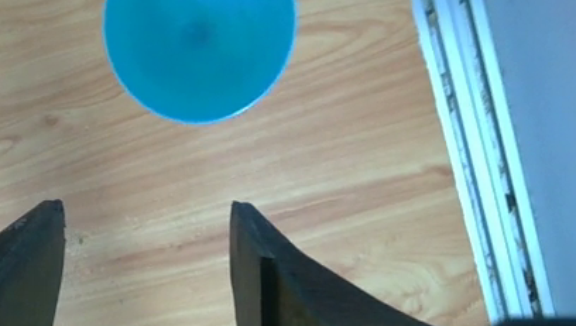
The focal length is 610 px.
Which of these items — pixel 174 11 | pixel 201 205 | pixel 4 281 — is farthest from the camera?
pixel 201 205

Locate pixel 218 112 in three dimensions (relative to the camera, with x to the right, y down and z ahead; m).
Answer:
(-0.031, -0.022, 0.261)

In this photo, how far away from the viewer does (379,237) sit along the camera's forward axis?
0.457 m

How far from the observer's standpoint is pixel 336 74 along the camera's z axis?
431 millimetres

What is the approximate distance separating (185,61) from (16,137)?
15.3 cm

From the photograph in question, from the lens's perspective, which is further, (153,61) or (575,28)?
(575,28)

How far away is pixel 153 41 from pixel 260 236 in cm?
21.3

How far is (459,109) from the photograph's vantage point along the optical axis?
0.500 m

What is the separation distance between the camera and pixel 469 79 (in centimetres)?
50.1

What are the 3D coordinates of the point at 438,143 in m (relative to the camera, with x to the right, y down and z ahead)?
(0.102, -0.015, 0.453)

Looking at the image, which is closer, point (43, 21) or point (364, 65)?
point (43, 21)

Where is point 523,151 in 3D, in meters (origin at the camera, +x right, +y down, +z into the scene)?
(0.179, -0.010, 0.515)

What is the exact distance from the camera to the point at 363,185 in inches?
17.65

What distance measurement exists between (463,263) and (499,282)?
5.7 cm

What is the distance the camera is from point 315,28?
42.3 cm

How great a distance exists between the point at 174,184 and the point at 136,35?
0.163 m

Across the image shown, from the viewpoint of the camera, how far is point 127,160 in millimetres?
414

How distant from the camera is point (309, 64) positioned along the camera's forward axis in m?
0.426

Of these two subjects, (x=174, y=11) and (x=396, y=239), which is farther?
(x=396, y=239)

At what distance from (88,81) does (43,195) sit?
0.288 ft

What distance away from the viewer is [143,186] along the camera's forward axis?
0.419 m

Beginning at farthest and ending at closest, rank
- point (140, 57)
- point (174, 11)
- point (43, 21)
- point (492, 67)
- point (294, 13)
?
1. point (492, 67)
2. point (43, 21)
3. point (174, 11)
4. point (140, 57)
5. point (294, 13)

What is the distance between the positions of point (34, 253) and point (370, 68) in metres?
0.352
